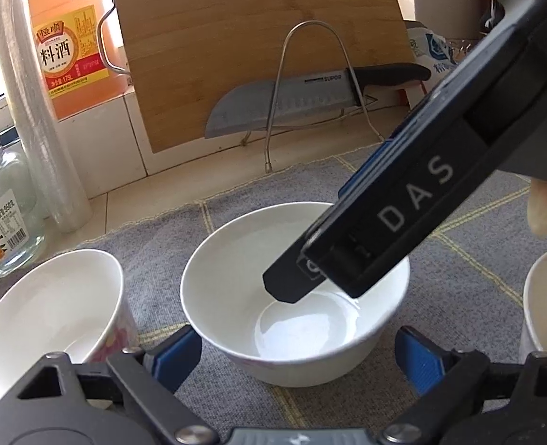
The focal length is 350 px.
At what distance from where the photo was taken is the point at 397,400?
0.149 metres

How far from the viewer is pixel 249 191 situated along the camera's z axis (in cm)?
33.9

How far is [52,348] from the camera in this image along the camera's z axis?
0.627 feet

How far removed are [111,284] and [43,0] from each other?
1.156 ft

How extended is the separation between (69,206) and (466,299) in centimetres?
37.7

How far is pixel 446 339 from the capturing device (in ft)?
0.570

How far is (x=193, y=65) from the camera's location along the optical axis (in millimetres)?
326

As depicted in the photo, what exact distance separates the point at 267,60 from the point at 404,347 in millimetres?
320

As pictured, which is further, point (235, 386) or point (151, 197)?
point (151, 197)

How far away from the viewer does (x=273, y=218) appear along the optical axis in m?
0.209

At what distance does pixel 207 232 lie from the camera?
0.295m

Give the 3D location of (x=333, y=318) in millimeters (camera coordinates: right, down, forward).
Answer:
(34, 54, 192)

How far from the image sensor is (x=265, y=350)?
182 mm

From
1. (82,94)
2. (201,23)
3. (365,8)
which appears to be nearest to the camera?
(201,23)

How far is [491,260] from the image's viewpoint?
214mm

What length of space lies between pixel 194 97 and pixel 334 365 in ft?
0.947

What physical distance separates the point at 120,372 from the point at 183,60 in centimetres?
31.5

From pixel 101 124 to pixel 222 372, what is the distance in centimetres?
32.7

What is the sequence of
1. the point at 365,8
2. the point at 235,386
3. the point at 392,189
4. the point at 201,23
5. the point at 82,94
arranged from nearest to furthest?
the point at 392,189
the point at 235,386
the point at 201,23
the point at 82,94
the point at 365,8

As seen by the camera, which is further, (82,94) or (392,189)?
(82,94)

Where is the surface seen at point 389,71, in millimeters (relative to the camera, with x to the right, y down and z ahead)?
(138, -186, 388)

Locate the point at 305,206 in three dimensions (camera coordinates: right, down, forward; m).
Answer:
(0.019, -0.009, 0.208)
